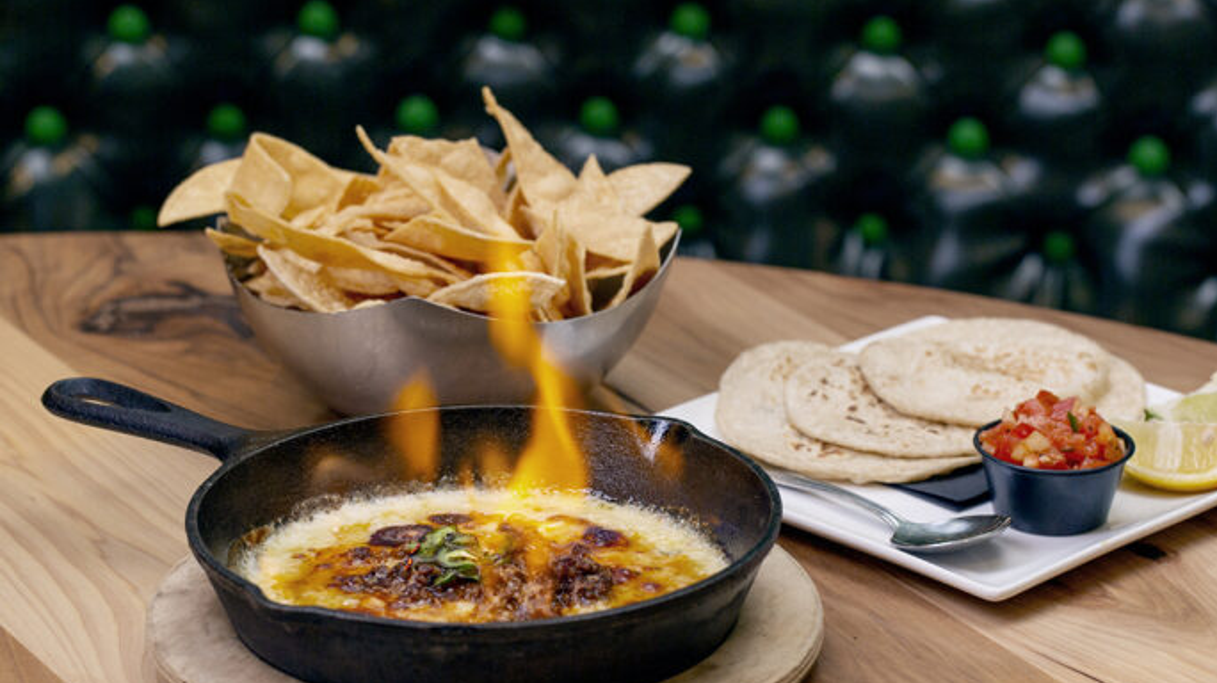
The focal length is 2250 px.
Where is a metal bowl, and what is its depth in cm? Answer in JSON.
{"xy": [438, 345], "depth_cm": 79.4}
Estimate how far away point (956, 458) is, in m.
0.792
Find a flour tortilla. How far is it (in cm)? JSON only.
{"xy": [781, 440], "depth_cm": 81.5}
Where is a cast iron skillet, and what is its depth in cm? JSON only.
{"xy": [459, 646], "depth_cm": 60.6}
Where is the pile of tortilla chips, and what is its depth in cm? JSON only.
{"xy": [435, 223], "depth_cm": 79.2}
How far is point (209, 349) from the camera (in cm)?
92.0
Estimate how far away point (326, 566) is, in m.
0.672
